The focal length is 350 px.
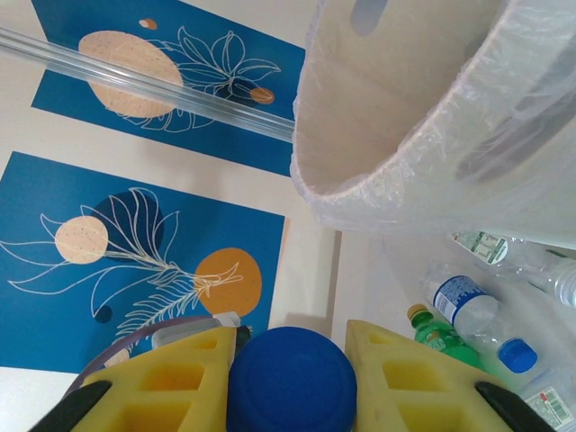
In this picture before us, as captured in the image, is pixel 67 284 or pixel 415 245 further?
pixel 67 284

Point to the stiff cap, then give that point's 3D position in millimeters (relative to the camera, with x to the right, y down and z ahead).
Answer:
(288,387), at (0, 34, 70)

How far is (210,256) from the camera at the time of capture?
81.8 cm

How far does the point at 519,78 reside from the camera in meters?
0.11

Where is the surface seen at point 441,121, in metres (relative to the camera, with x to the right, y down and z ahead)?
(0.056, -0.034, 0.126)

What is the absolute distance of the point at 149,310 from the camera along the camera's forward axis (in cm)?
74.7

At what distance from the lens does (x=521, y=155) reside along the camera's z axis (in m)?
0.14

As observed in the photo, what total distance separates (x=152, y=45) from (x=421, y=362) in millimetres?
834

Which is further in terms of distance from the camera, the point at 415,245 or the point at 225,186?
the point at 225,186

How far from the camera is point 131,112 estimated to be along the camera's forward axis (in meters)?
0.83

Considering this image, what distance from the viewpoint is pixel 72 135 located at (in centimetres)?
77.4

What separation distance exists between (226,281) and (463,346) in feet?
1.75

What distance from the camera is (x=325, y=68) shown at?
1.084 ft

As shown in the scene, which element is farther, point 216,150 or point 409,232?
point 216,150

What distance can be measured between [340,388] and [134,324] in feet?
2.50

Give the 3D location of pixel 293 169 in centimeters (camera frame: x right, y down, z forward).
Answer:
(0.6, -3.7, 28.3)

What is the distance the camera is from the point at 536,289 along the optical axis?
1.238ft

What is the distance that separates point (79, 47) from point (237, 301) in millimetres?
669
